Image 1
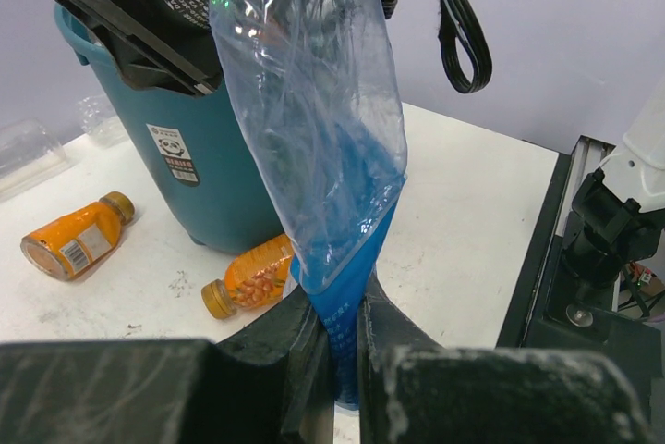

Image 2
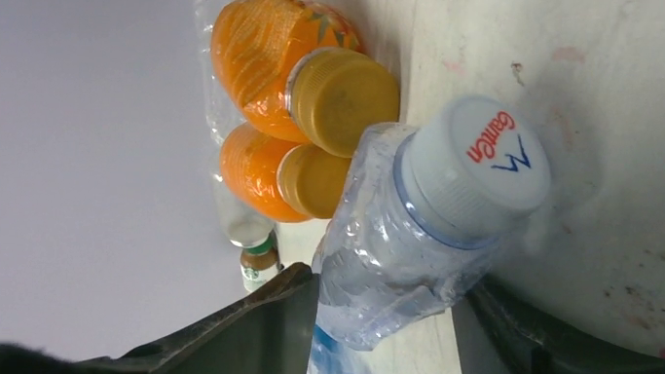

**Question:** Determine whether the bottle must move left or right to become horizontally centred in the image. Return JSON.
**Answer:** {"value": "left"}

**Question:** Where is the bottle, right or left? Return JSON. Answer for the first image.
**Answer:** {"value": "left"}

